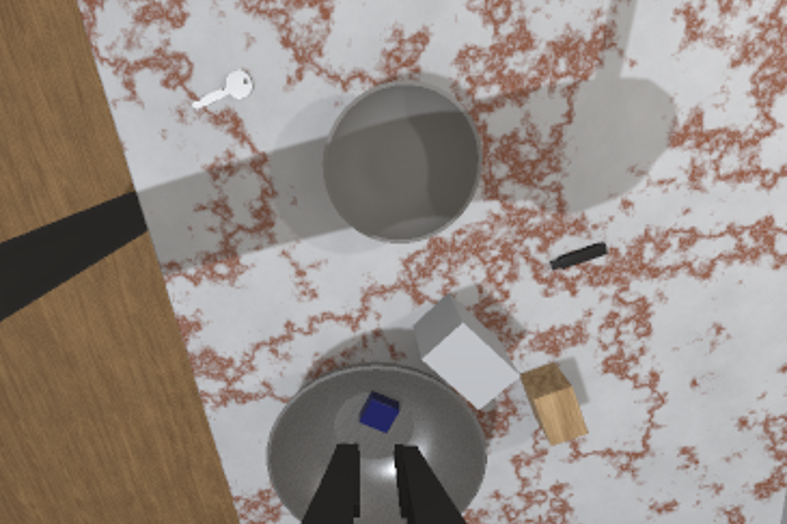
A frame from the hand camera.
Input: Approach-axis distance from fingertips to the key, please.
Output: 25 centimetres
Input: how should u move the fingers to reach the bowl at (402, 162) (side, height, depth)
Output: 3 centimetres to the right, 7 centimetres up, 25 centimetres forward
Input: Could you work out how far sideways the hand needs to shift to line up with the block at (553, 404)?
Output: 16 centimetres to the right
